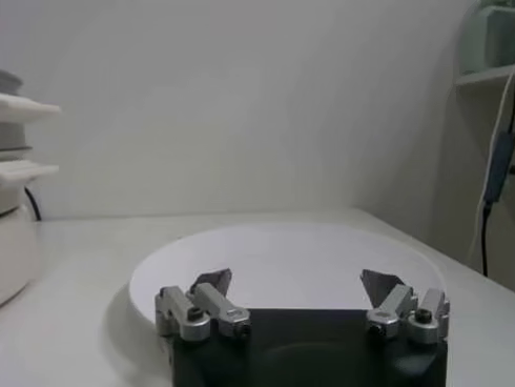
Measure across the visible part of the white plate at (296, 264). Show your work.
Physical size ≈ 30.9 cm
Edges: (131, 278), (426, 258)
Apparent size = √((426 − 131)² + (278 − 258)²) = 296 px
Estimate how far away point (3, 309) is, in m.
0.333
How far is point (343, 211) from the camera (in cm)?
72.8
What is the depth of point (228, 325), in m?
0.142
